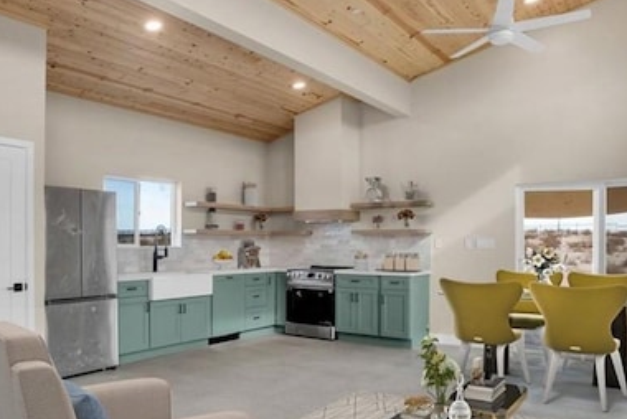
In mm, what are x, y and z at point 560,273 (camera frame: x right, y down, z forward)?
(2540, 670, 5841)

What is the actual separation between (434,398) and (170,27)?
12.5 ft

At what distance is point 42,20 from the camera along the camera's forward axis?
14.3 ft

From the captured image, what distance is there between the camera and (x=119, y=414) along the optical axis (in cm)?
206

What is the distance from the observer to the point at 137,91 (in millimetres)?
5962

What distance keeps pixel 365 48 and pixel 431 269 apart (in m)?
2.78

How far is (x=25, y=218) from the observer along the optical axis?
4.22m

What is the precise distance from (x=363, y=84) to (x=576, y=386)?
11.9 ft

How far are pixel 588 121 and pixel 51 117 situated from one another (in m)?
5.61

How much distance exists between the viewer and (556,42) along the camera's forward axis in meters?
6.40

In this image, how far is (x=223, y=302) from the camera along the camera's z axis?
6609 mm

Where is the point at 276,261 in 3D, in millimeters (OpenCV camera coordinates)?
(-562, 784, 8203)

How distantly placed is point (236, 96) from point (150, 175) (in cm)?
138

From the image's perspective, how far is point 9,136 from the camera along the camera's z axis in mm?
4156

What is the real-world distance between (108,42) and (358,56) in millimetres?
2605

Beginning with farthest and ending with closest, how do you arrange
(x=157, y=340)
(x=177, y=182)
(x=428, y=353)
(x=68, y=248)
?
(x=177, y=182)
(x=157, y=340)
(x=68, y=248)
(x=428, y=353)

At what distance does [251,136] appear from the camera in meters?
8.09

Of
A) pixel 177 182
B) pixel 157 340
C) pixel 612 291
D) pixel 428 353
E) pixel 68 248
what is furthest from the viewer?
pixel 177 182

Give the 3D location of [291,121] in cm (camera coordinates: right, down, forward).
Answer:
(-32, -121, 785)

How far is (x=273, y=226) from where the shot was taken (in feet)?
27.2

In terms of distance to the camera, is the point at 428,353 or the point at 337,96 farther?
the point at 337,96

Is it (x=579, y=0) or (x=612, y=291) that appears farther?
(x=579, y=0)

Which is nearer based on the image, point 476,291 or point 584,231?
point 476,291
